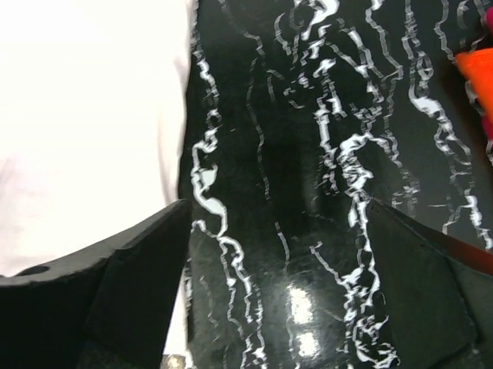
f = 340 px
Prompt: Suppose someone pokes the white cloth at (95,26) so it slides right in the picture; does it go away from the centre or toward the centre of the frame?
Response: toward the centre

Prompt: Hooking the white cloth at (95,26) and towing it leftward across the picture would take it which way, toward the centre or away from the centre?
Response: away from the centre

